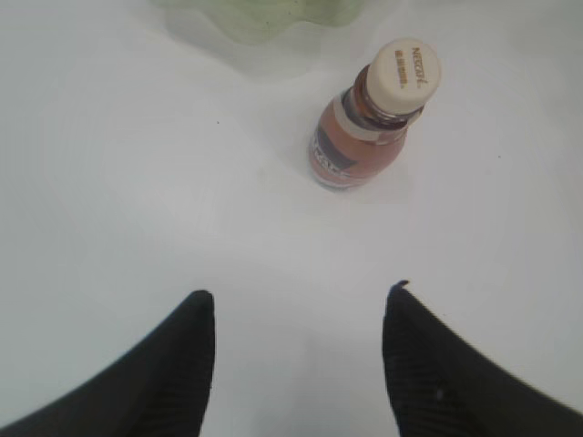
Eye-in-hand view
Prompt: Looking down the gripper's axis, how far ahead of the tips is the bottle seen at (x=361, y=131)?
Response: ~0.147 m

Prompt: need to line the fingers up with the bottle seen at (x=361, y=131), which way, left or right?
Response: Right

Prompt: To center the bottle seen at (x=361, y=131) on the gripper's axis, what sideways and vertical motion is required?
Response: Right by 0.035 m; up by 0.021 m

